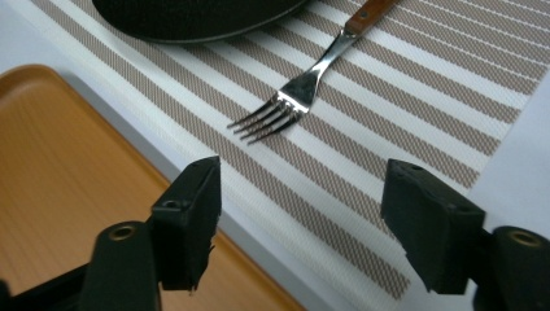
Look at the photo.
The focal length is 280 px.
What is the depth value of the spot at (522, 84)? Give it in mm. Format: JSON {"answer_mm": 162}
Please report the distance between the lens and the spot at (212, 267). Give it in mm. Format: JSON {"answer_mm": 144}
Does the gap between the lens and the spot at (142, 101) exceed 130 mm? Format: JSON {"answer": true}
Which of the spot at (302, 140) and the spot at (186, 191) is the camera farther from? Format: JSON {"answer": "spot at (302, 140)"}
Based on this photo, what's the distance between the spot at (260, 53) and the spot at (142, 101)? Give it in mm. Format: JSON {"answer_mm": 89}
